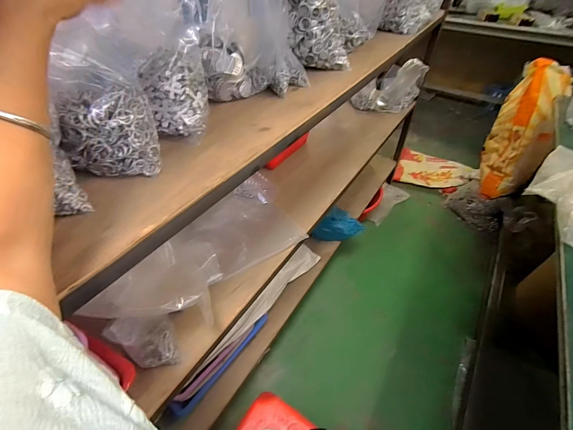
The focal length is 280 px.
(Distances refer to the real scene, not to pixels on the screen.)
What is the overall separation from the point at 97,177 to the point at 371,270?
4.224 ft

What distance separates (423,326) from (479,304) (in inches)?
9.89

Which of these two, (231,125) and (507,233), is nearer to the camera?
(231,125)

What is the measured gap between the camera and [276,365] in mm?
1136

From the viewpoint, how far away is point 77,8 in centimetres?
25.8

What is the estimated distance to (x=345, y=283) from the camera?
136.9 centimetres

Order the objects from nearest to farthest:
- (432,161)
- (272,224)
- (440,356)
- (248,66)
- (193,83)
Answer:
(193,83)
(248,66)
(272,224)
(440,356)
(432,161)

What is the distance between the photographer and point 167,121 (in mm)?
467

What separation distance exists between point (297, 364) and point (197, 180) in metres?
1.01

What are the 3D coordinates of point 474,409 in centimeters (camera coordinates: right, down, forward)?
(66.2, 68.4, 98.3)

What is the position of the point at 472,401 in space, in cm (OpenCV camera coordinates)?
(66.8, 67.0, 100.1)

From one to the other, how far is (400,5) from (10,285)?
4.011 feet

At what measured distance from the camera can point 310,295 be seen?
51.81 inches

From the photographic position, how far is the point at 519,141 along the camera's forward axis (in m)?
1.44

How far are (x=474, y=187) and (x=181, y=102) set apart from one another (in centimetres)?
175.9

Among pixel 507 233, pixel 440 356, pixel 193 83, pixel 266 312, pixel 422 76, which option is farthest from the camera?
pixel 507 233

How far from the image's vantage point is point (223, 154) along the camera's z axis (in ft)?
1.49

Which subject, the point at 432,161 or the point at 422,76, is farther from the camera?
the point at 432,161

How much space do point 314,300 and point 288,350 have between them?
0.807 feet

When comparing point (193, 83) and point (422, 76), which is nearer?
point (193, 83)

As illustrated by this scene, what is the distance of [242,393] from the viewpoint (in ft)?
3.39

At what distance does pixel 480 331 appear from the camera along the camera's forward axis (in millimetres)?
1121

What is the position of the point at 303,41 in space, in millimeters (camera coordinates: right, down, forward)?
(40, -411, 662)
